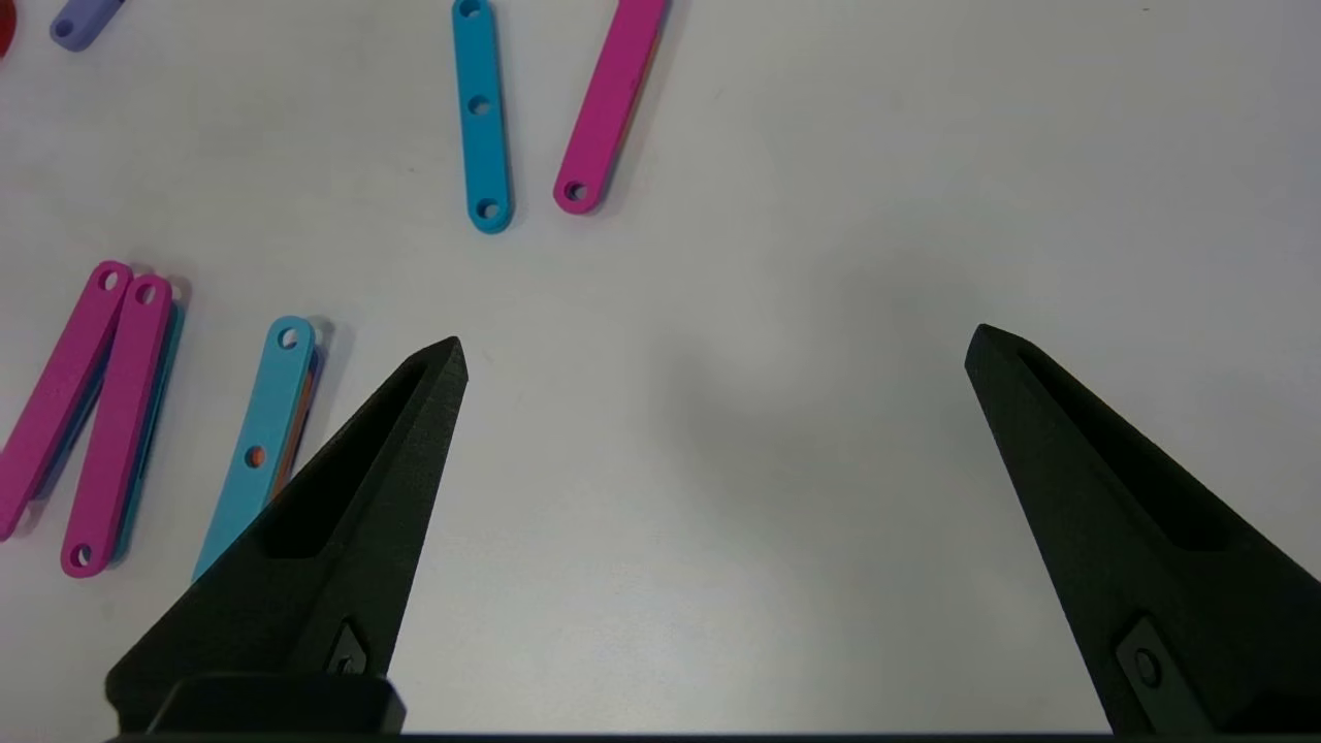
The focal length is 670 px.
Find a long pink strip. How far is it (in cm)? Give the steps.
Pixel: (145, 316)
Endpoints: (82, 577), (155, 276)
Size in the image = sqrt((155 - 82)^2 + (577 - 276)^2) = 310 px
Physical size: about 12.8 cm
Distance from the camera = focal length * physical size / size in the image = 670 * 12.8 / 310 = 27.7 cm
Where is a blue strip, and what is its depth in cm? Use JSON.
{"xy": [492, 210], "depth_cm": 29.0}
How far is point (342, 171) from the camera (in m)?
0.306
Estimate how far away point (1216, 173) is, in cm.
25.9
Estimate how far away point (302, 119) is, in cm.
31.4
